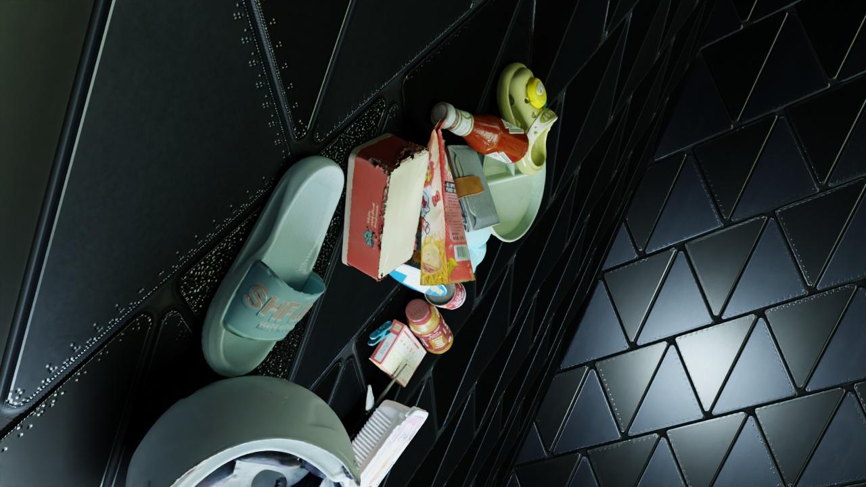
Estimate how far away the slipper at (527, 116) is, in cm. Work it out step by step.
Opposite edges: (511, 63), (542, 169)
Real span across the view ≈ 18.0 cm
Span in the image = √((542 - 511)² + (169 - 63)²) = 110 px
Focal length ≈ 620 px
Distance from the camera = focal length × real span / span in the image = 620 × 18.0 / 110 = 101.5 cm
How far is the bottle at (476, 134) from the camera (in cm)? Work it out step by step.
Opposite edges: (430, 113), (527, 149)
Real span across the view ≈ 15.1 cm
Span in the image = √((527 - 430)² + (149 - 113)²) = 103 px
Distance from the camera = focal length × real span / span in the image = 620 × 15.1 / 103 = 90.9 cm
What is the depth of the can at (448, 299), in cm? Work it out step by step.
Opposite edges: (425, 299), (465, 290)
Real span across the view ≈ 7.1 cm
Span in the image = √((465 - 425)² + (299 - 290)²) = 41 px
Distance from the camera = focal length × real span / span in the image = 620 × 7.1 / 41 = 107.4 cm
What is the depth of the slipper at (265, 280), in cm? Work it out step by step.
Opposite edges: (340, 167), (221, 376)
Real span across the view ≈ 24.8 cm
Span in the image = √((340 - 221)² + (376 - 167)²) = 241 px
Distance from the camera = focal length × real span / span in the image = 620 × 24.8 / 241 = 63.8 cm
